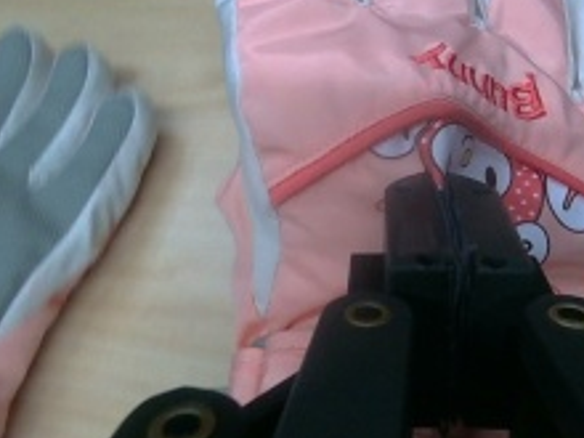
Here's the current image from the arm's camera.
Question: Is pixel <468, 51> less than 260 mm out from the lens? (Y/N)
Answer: Y

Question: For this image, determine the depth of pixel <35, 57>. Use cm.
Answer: 25.9 cm

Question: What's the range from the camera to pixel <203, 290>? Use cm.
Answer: 22.4 cm

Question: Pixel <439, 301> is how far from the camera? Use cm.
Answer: 7.8 cm

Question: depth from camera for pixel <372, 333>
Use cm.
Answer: 6.9 cm

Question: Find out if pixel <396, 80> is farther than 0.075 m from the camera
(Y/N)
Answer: Y

